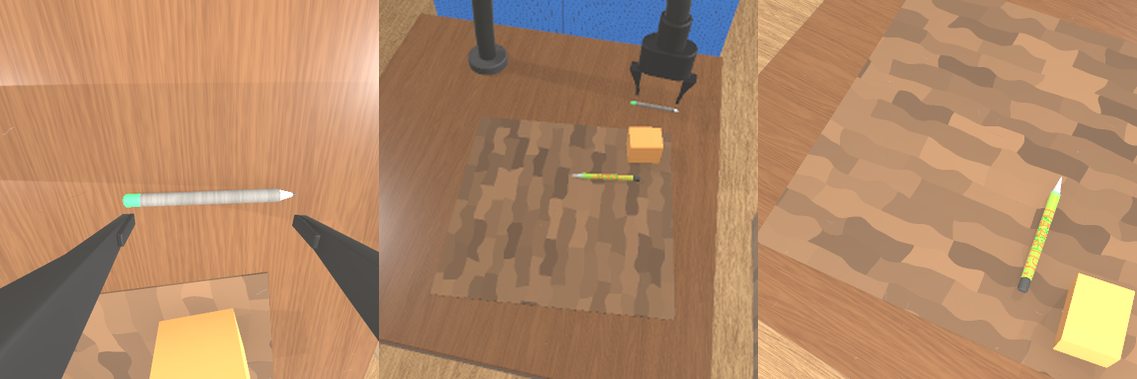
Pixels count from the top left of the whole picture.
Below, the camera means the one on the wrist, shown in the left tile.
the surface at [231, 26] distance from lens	9.5 cm
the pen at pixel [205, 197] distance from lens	11.8 cm
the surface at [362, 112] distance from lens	10.7 cm
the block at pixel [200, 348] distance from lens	13.8 cm
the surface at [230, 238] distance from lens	13.7 cm
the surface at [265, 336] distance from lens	17.0 cm
